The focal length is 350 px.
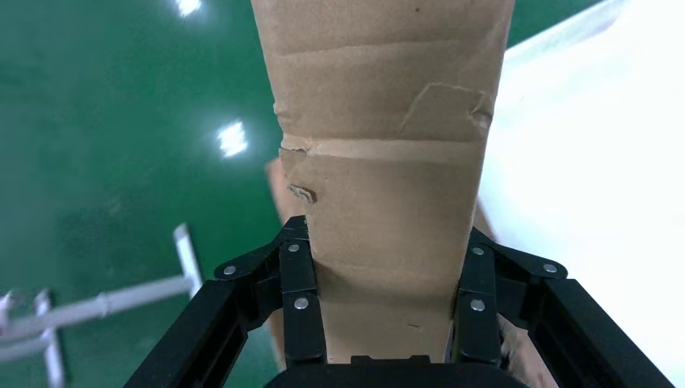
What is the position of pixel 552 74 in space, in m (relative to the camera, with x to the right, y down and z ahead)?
(0.313, -0.185, 0.521)

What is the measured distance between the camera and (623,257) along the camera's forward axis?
20.76 inches

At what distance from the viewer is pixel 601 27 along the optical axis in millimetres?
494

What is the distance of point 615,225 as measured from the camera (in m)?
0.53

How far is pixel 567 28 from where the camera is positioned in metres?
0.50

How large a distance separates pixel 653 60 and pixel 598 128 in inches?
4.20

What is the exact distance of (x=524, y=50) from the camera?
0.52 metres

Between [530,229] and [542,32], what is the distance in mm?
297

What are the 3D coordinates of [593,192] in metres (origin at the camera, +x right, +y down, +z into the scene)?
(0.378, -0.008, 0.527)

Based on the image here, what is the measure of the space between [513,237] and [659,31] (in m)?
0.34

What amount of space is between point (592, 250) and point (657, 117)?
209 millimetres

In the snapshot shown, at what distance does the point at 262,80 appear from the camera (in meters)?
0.65

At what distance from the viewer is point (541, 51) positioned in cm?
51.8

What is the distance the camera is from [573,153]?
1.735 ft

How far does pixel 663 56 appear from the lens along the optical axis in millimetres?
479

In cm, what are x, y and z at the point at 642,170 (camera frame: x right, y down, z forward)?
(43.4, -4.0, 50.5)

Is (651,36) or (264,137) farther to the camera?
(264,137)

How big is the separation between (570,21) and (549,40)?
0.03m

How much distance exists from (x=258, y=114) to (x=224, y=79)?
0.10 metres
